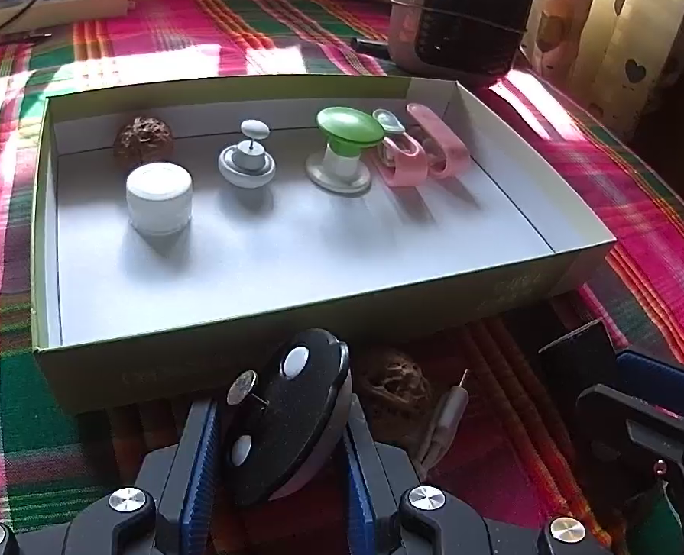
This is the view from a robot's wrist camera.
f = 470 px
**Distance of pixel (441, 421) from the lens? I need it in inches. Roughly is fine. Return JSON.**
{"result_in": 6}

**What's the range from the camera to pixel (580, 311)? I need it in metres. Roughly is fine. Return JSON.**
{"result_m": 0.22}

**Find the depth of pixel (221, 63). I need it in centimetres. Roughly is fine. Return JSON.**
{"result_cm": 31}

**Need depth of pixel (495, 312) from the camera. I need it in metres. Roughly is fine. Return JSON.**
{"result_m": 0.19}

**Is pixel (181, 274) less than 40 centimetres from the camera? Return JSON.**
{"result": true}

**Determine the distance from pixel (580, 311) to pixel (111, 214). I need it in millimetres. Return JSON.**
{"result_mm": 227}

